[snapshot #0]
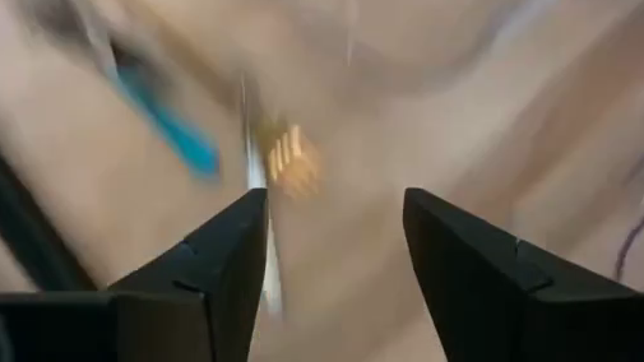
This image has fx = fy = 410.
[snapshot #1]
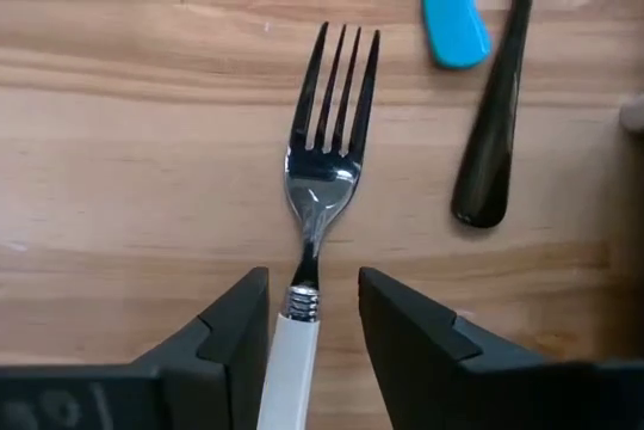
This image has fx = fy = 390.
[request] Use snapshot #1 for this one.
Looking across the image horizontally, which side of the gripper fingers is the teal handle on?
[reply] right
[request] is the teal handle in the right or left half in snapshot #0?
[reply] left
